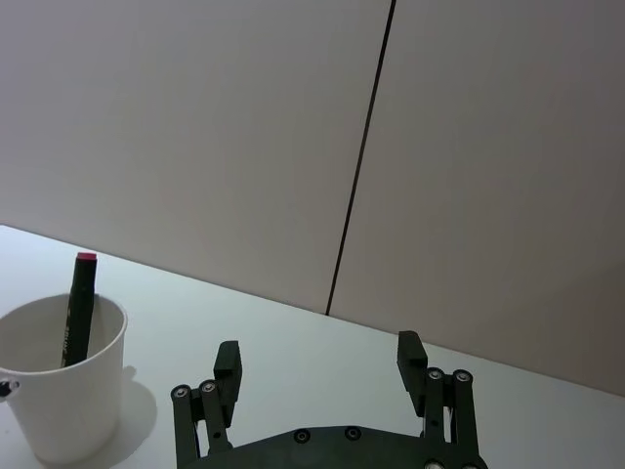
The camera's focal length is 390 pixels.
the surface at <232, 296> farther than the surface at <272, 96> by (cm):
10.1
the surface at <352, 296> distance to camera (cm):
57.7
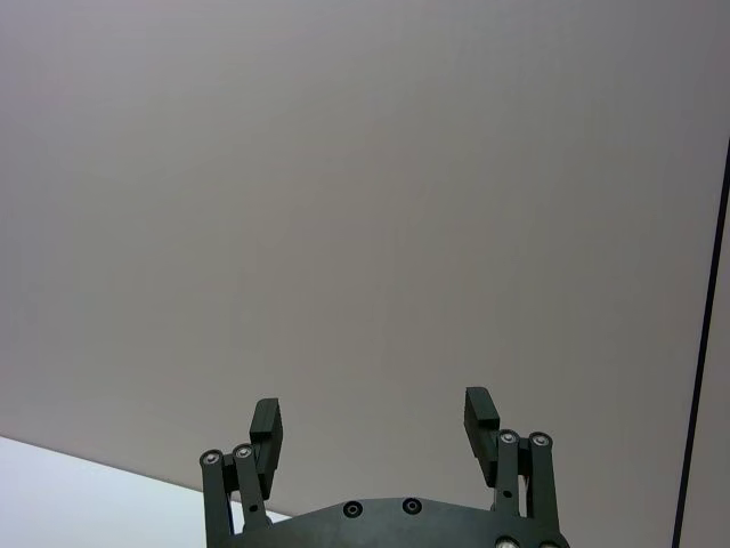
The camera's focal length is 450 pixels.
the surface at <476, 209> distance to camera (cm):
38.5
